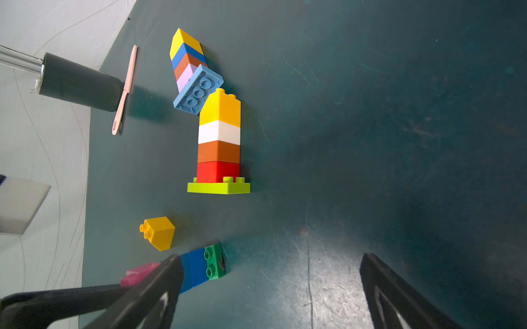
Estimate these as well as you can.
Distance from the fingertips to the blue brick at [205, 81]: 209 mm.
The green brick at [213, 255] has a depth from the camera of 201 mm.
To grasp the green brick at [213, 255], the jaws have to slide left.
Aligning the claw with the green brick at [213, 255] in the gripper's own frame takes 59 mm to the left and 86 mm down.
